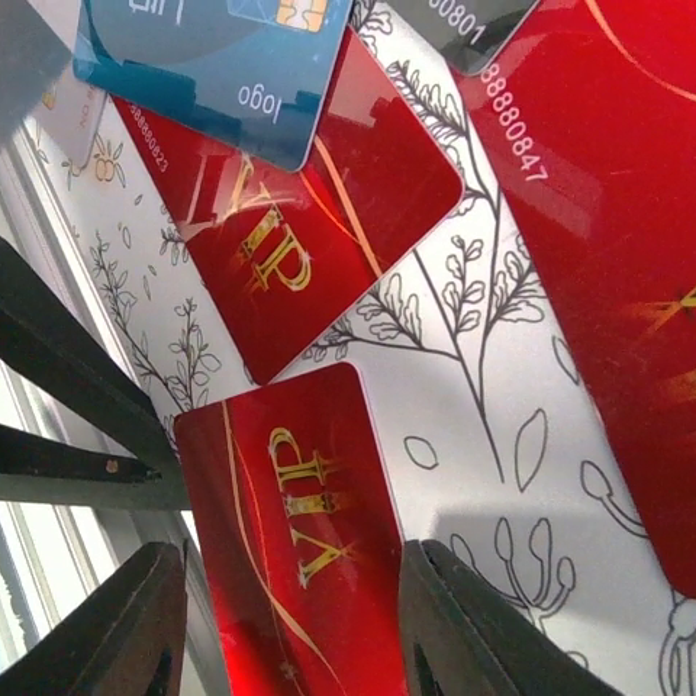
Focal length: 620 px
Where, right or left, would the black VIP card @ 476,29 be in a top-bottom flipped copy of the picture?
right
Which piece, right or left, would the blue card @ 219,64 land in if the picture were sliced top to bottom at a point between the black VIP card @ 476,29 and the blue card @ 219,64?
left
